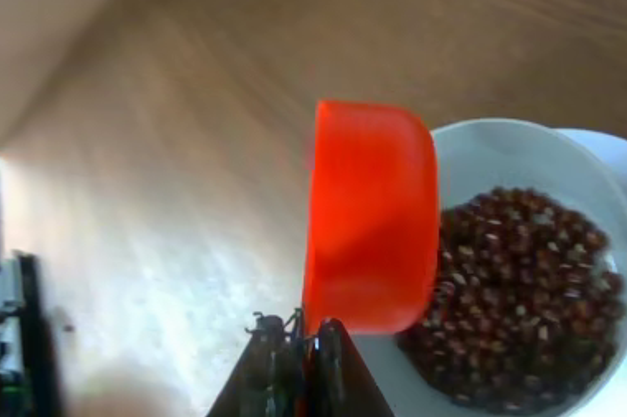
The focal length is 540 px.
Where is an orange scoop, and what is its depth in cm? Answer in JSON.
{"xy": [375, 206], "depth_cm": 10.4}
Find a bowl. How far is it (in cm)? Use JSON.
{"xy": [497, 152], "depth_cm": 22.4}
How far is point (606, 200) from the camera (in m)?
0.187
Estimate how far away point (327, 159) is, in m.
0.109
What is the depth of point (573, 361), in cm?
19.3
